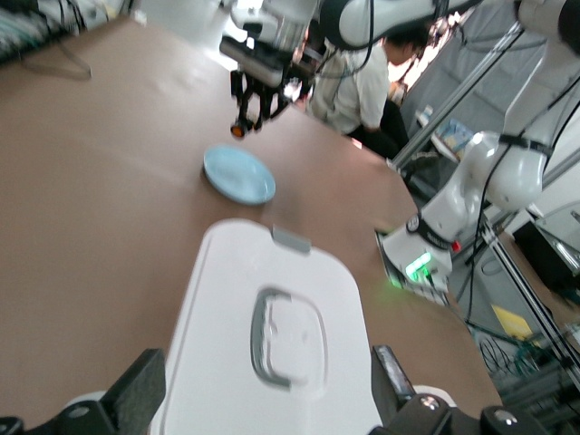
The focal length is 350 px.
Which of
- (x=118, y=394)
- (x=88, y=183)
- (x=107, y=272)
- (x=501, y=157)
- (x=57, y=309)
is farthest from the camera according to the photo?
(x=501, y=157)

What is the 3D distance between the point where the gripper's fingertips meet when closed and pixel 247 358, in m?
0.21

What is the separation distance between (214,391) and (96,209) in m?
0.40

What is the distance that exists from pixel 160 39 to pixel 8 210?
0.93 metres

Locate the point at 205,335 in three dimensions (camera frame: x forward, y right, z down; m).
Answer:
(0.349, -0.088, 0.114)

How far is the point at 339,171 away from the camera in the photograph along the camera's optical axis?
122.4 centimetres

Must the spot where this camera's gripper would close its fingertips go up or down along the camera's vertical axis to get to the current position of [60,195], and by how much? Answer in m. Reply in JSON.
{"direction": "up", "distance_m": 0.104}

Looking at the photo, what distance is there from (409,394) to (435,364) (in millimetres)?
758

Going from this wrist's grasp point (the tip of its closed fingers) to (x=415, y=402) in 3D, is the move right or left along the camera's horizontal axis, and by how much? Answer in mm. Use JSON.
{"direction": "right", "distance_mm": 47}

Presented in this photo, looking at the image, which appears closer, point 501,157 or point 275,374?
point 275,374

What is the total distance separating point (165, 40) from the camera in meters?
1.21

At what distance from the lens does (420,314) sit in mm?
872

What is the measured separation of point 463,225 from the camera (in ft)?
2.94

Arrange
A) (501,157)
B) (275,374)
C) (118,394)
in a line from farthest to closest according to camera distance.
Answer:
(501,157), (275,374), (118,394)

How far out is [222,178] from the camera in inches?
31.84

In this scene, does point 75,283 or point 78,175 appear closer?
point 75,283

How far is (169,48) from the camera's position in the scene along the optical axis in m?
1.18

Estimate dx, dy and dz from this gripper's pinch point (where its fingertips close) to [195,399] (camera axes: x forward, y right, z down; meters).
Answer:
(0.138, -0.074, 0.092)

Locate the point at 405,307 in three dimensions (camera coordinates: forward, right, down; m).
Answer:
(0.862, 0.277, 0.211)

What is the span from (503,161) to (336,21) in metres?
0.48

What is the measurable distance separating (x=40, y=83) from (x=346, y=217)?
78.6 centimetres

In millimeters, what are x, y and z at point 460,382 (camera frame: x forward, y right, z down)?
(771, 372, 357)

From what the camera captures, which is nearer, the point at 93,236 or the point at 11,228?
the point at 11,228

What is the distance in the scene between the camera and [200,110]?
39.34 inches

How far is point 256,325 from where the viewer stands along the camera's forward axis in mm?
388

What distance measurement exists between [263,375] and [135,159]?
53.9 centimetres

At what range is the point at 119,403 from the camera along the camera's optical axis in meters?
0.11
